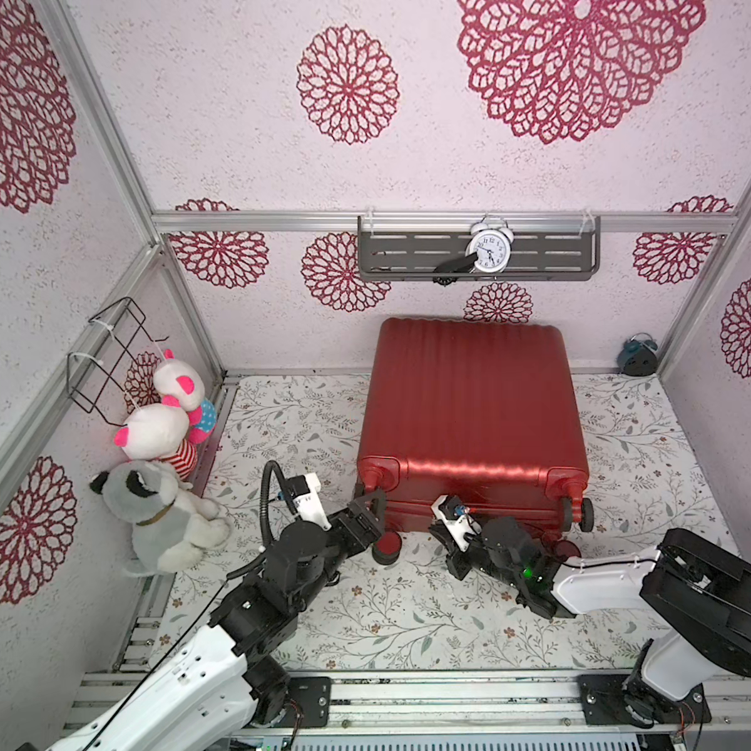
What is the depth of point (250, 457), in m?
1.069
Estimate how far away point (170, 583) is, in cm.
89.2
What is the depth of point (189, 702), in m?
0.495
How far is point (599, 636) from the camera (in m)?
0.822
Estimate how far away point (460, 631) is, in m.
0.833
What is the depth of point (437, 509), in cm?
75.7
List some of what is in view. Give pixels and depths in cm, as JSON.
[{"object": "white pink plush toy", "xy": [180, 385], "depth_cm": 93.7}, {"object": "grey white plush dog", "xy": [166, 515], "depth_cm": 84.5}]
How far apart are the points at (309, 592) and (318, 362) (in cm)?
77.0
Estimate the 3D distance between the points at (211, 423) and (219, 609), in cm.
59.2
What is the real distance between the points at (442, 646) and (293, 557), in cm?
40.0
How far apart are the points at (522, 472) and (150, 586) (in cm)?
74.3
